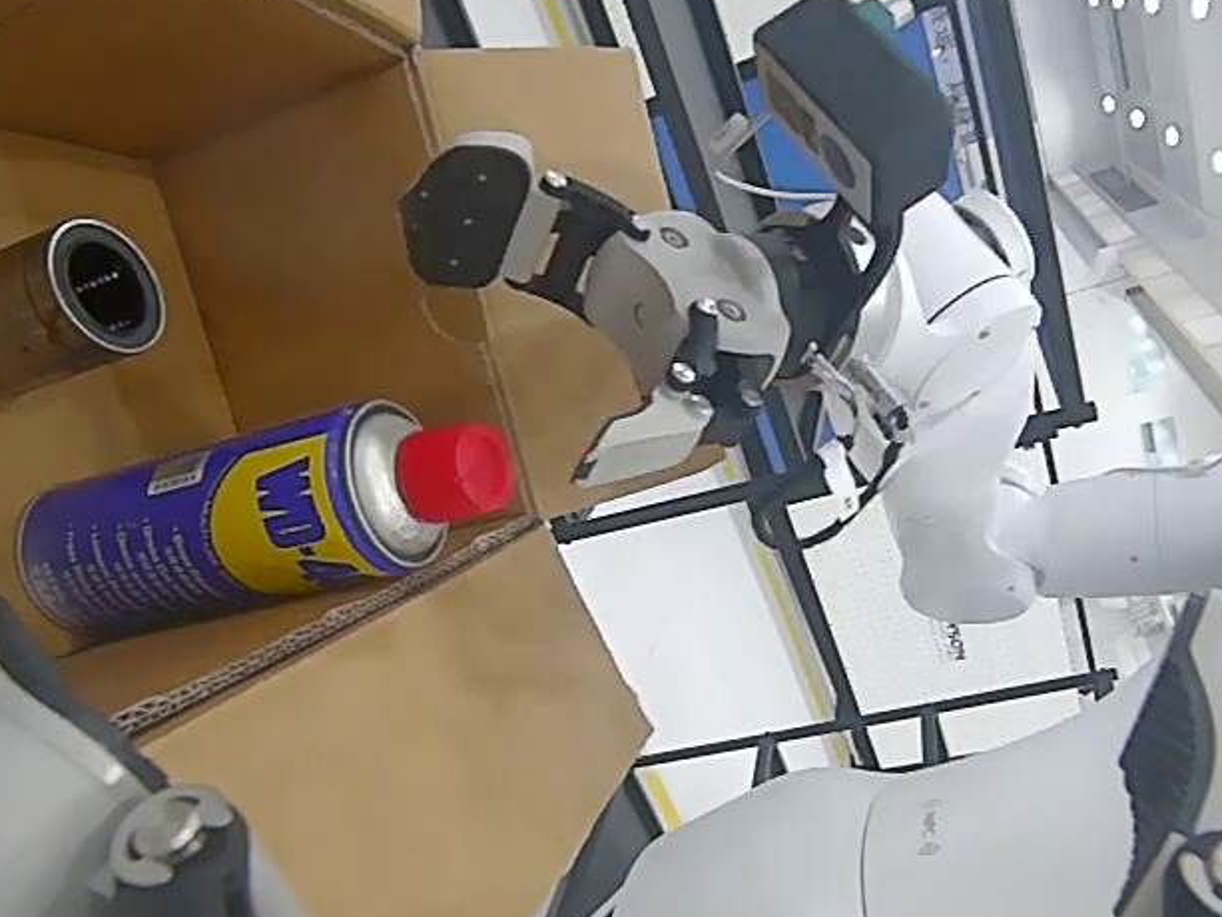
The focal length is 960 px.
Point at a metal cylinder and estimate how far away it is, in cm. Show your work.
Position in the image: (68, 300)
Edges: (16, 242), (62, 378)
Size in pixels = sqrt((62 - 16)**2 + (378 - 242)**2) = 144 px
Real size ~ 5.0 cm
Depth = focal length * real size / size in pixels = 960 * 5.0 / 144 = 33.3 cm
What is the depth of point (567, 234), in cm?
34.5
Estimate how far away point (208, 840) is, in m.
0.083
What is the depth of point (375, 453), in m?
0.329
